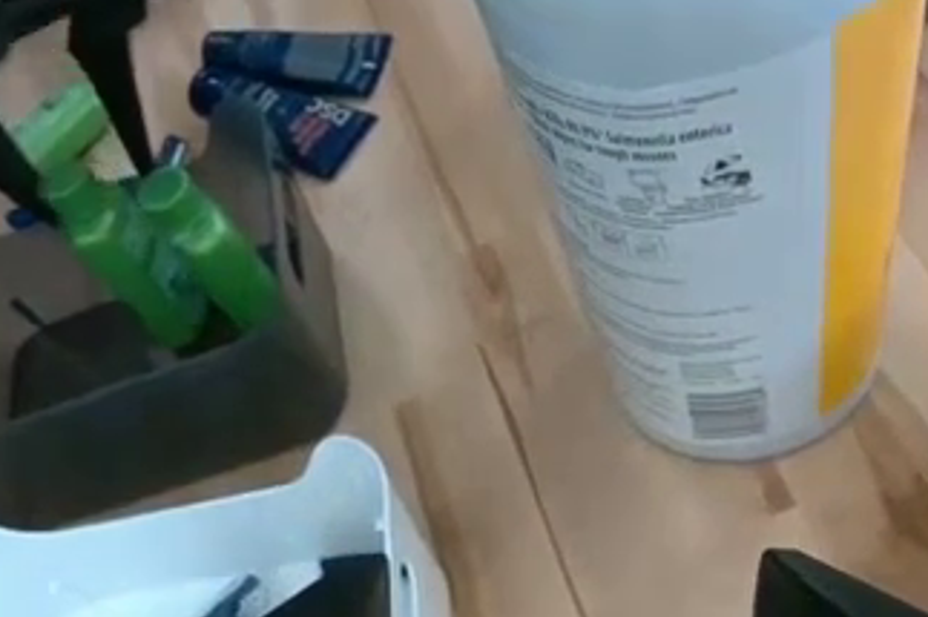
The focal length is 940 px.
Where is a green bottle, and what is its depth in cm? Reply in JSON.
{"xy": [122, 251], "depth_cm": 39.4}
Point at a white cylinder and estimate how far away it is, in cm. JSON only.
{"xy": [702, 50], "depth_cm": 18.7}
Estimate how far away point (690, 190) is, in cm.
22.2
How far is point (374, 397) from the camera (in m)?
0.410
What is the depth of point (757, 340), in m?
0.278
